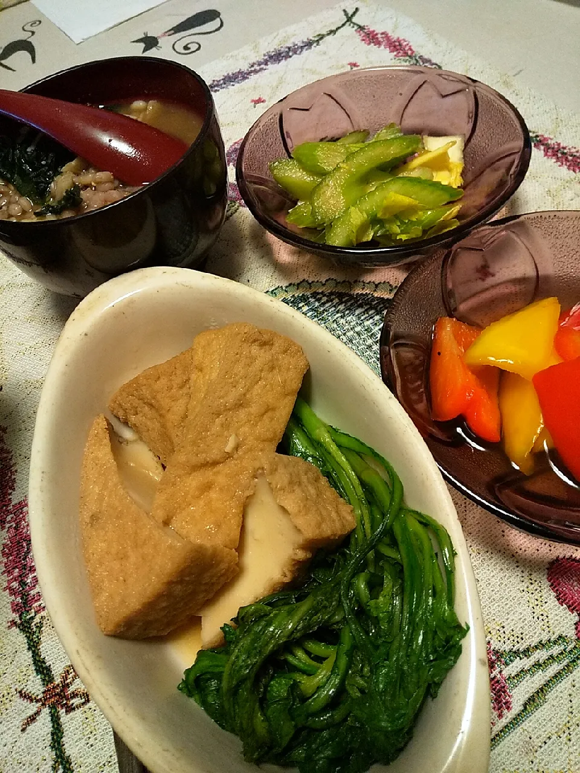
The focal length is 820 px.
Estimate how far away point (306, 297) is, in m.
0.364
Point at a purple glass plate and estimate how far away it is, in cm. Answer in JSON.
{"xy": [373, 112], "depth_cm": 40.3}
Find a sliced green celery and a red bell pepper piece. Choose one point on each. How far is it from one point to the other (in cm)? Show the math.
Sliced green celery: at (356, 174), depth ~ 35.6 cm
Red bell pepper piece: at (461, 380), depth ~ 29.6 cm
Offset in the image plane ~ 9.6 cm
Depth offset = 35.6 - 29.6 = 6.0 cm
Distance = sqrt(offset in the image plane**2 + depth offset**2) = sqrt(9.6**2 + 6.0**2) = 11.3 cm
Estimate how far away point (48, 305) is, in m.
0.379
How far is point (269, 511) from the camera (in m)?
0.269
